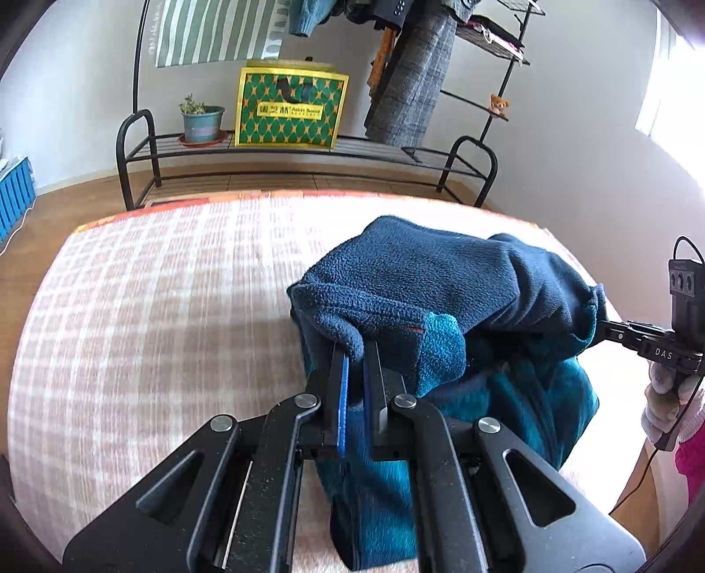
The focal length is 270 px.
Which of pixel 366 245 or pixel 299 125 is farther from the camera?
pixel 299 125

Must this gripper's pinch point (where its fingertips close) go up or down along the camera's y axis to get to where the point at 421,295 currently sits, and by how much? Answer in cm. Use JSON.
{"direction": "up", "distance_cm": 2.5}

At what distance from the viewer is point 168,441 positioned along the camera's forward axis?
0.505ft

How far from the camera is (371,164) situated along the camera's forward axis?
4.340 ft

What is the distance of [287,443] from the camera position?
0.059 m

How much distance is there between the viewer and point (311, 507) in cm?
14.6

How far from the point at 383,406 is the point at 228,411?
0.173 meters

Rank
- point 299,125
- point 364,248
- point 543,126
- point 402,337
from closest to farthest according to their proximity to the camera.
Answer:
point 402,337, point 364,248, point 299,125, point 543,126

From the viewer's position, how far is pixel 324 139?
806 mm

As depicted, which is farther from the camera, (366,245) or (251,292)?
(251,292)

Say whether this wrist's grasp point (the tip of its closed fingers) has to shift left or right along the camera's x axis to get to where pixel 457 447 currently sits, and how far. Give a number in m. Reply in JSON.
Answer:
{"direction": "right", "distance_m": 0.030}

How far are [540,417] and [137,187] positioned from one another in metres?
1.390

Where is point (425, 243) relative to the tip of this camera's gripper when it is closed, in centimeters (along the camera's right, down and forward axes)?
(4.5, -5.6, 3.1)

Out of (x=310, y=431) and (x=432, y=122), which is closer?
(x=310, y=431)

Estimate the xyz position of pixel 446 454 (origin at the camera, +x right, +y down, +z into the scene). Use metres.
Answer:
(0.023, 0.044, 0.054)

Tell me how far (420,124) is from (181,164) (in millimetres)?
1055

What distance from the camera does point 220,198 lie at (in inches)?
15.50

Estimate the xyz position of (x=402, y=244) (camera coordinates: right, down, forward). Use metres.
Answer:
(0.030, -0.020, 0.160)

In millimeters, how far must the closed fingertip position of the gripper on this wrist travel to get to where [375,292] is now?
30

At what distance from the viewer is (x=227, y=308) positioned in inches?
10.14

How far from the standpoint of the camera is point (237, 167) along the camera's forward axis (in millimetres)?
1069

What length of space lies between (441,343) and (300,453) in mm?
84

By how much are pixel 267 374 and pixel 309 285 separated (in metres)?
0.135

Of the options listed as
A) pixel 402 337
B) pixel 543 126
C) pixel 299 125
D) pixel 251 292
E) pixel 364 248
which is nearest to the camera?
pixel 402 337

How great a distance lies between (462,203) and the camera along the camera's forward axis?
1.274m

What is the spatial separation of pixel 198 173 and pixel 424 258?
3.925ft

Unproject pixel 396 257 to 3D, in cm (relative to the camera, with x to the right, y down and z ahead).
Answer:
(2.4, -1.1, 15.0)
